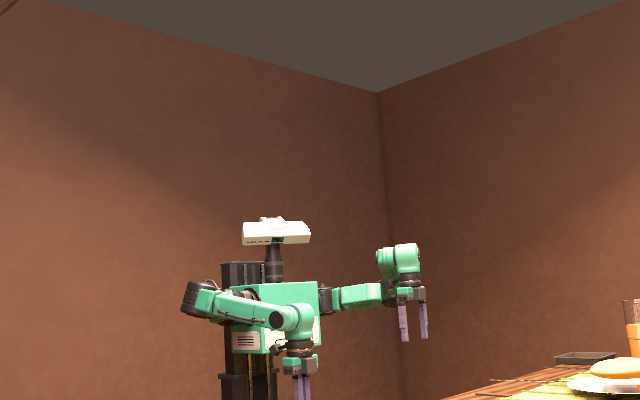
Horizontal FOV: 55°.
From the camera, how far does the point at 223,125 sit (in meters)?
3.78

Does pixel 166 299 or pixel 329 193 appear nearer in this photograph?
pixel 166 299

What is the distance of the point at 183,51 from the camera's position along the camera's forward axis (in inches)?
144.18

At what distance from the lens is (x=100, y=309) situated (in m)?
3.05

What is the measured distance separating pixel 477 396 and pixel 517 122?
2.51 meters

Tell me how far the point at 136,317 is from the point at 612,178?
9.177ft

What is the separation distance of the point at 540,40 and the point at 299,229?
8.890 ft

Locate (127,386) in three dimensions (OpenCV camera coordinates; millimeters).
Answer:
(-976, 946, 3087)

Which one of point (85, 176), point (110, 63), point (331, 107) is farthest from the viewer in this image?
point (331, 107)

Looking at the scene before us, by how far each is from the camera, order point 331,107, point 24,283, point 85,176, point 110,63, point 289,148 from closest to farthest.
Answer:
point 24,283, point 85,176, point 110,63, point 289,148, point 331,107

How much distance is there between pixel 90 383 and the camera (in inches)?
116.57

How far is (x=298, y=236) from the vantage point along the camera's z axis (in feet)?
6.43

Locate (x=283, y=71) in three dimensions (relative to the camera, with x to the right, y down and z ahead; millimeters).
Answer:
(-253, -892, 4224)

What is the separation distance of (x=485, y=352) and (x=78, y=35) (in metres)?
3.16

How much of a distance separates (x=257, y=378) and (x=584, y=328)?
2409mm

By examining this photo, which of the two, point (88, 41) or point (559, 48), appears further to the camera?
point (559, 48)

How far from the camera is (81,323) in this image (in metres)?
2.98

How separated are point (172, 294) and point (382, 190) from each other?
2.02 m

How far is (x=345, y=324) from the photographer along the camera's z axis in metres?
4.25

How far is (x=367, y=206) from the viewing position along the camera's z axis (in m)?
4.62

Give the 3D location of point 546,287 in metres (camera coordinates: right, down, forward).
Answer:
(1.417, 0.547, 3.807)

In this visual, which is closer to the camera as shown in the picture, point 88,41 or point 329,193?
point 88,41

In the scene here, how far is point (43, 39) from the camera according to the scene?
307.4 cm
